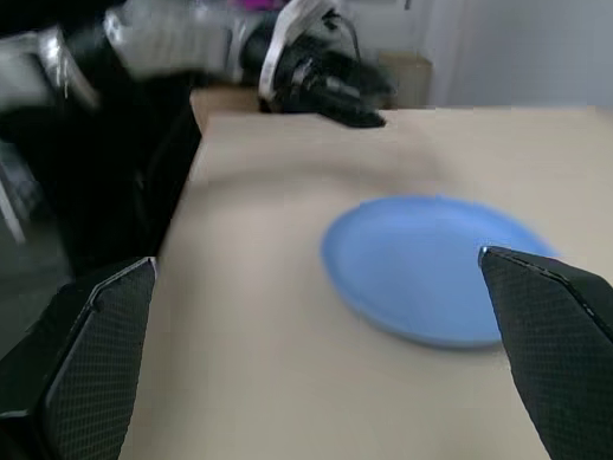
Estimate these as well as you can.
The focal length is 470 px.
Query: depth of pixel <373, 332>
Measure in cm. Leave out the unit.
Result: 33.6
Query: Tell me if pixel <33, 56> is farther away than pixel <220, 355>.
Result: yes
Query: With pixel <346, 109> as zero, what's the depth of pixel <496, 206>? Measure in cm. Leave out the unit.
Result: 7.0
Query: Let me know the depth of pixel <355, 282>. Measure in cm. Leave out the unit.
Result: 37.6
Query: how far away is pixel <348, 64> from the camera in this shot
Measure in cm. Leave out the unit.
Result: 42.3
